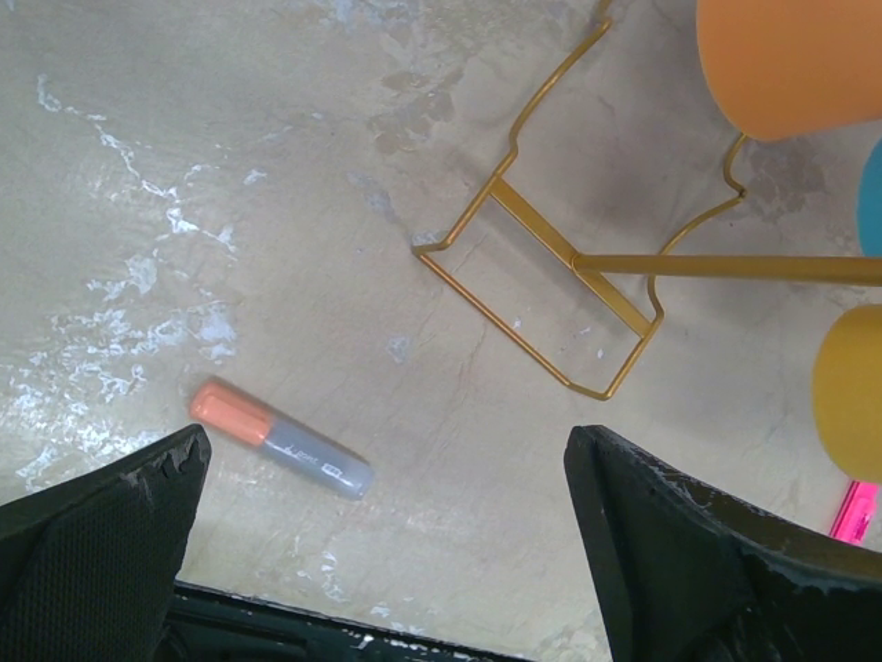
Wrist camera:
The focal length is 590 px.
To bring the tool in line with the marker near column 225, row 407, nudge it left.
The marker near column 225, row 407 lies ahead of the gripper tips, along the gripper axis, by 11.4 cm.
